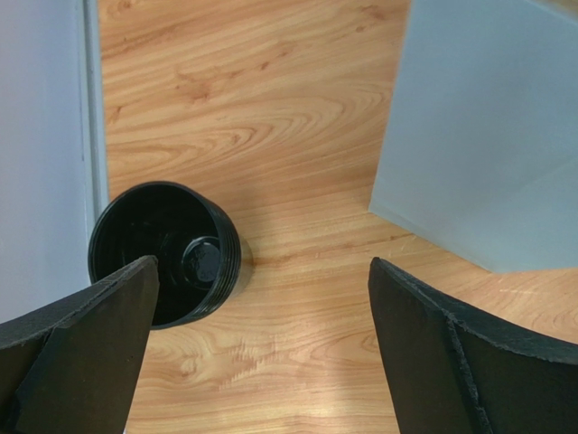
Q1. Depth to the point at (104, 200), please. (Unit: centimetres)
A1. Approx. 41.4 centimetres

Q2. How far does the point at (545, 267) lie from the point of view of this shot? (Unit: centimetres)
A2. Approx. 22.9 centimetres

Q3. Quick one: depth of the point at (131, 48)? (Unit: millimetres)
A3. Approx. 409 millimetres

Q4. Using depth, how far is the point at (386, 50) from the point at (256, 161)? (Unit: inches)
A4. Approx. 6.2 inches

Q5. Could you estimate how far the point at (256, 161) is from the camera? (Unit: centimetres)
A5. Approx. 36.5 centimetres

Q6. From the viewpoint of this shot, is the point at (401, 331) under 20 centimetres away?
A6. Yes

